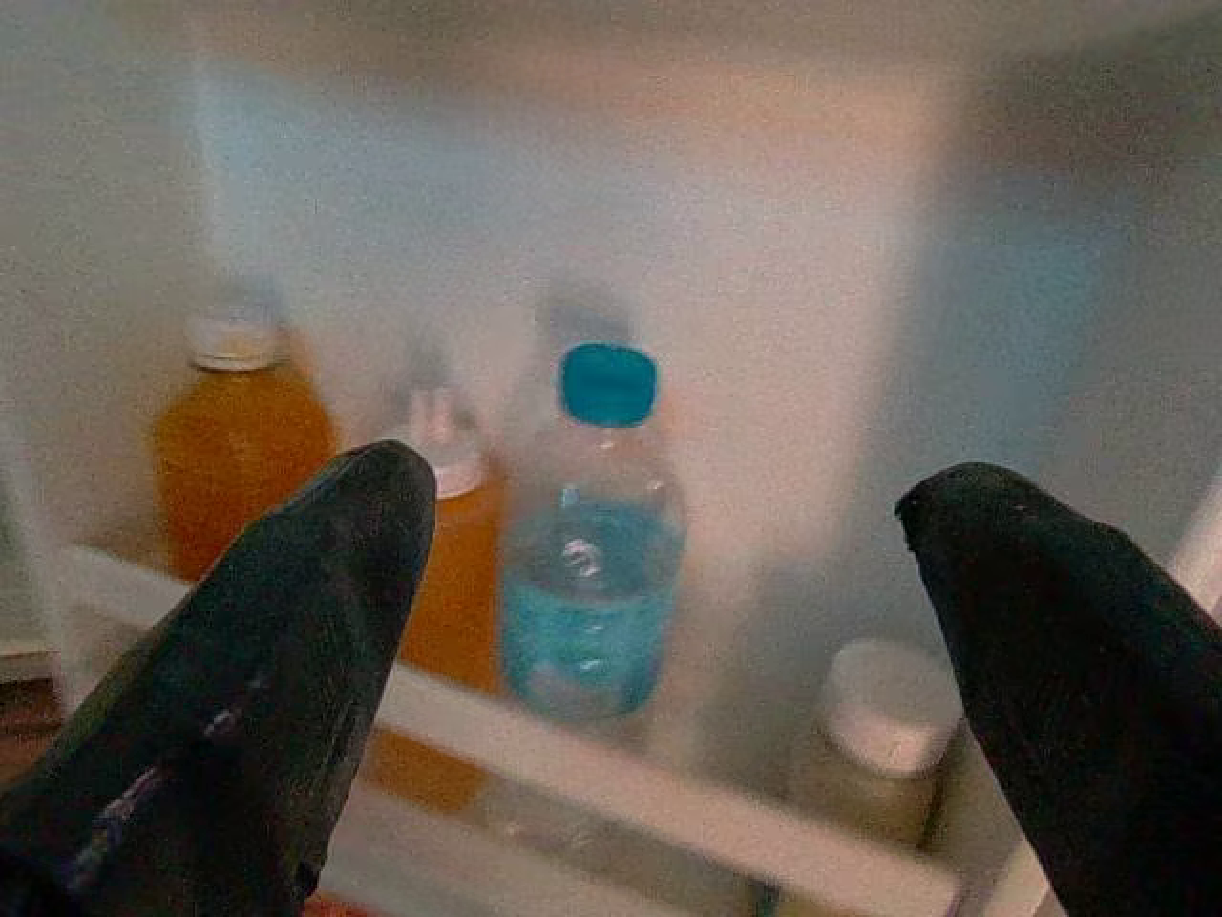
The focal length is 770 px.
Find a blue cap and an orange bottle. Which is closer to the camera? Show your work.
Blue cap: at (608, 381), depth ≈ 22.8 cm
Orange bottle: at (249, 434), depth ≈ 26.9 cm
Compare the depths: 22.8 < 26.9
Closer: blue cap
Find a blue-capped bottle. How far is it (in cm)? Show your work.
Position in the image: (592, 553)
Endpoints: (510, 523), (680, 549)
Size in the image = √((680 − 510)² + (549 − 523)²) = 172 px
Physical size ≈ 5.4 cm
Distance = focal length × physical size / size in the image = 770 × 5.4 / 172 = 24.2 cm
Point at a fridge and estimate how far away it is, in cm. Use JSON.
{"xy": [902, 237], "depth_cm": 21.8}
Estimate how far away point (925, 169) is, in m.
0.21
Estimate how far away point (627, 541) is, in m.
0.23
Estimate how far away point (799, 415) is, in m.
0.24
